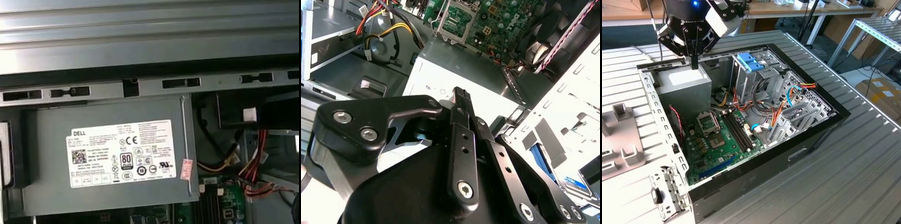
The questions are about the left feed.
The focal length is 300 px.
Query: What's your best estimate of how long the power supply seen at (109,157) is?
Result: Roughly 4.8 inches at its longest.
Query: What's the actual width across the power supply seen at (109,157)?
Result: Something like 3.0 inches.
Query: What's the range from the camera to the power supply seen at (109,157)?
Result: It's 8.5 inches away.
